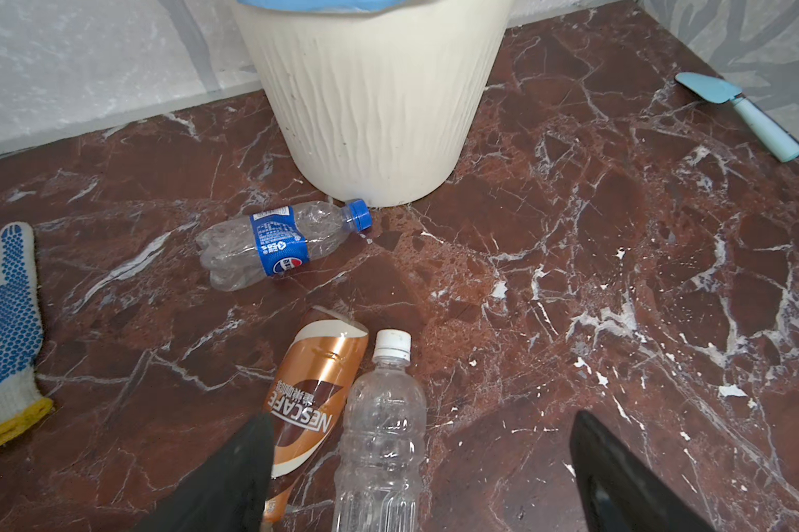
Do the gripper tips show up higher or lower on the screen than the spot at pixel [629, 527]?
The gripper tips are higher in the picture.
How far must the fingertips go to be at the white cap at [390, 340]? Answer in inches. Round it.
8 in in a straight line.
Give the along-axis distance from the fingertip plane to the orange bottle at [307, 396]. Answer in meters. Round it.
0.12 m forward.
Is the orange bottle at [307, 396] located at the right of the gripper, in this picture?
No
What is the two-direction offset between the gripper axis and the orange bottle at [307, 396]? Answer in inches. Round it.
Move the gripper 3 in left and 5 in down.
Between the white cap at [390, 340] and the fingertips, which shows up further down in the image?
The fingertips are further down in the image.
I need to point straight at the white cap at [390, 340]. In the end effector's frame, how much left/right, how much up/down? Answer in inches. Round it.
In the gripper's own frame, pointing the fingers straight at the white cap at [390, 340] calls for a shift of 1 in left and 5 in down.
